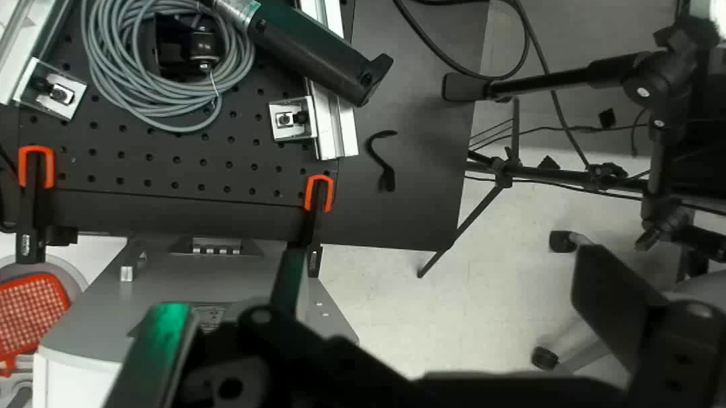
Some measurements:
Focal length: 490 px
What's the range from the camera to the black pegboard seen at x=108, y=174, in cm?
Answer:
About 47.4 cm.
What's the range from the camera to the surface at x=112, y=48, in cm?
Answer:
About 44.8 cm.
What's the range from the camera to the surface at x=542, y=273, in cm?
Answer:
About 141.9 cm.
